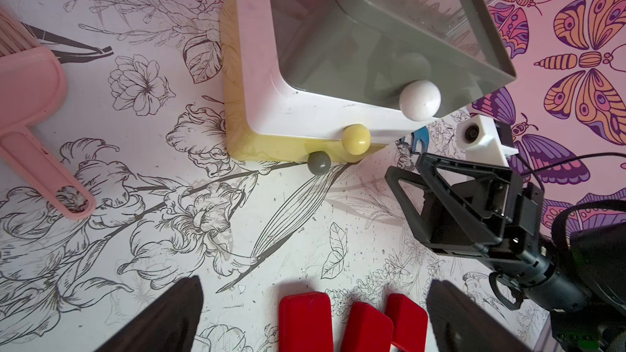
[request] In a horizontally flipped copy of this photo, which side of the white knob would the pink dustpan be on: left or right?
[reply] Right
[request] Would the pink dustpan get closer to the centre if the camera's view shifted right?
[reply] No
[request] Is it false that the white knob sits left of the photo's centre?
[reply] Yes
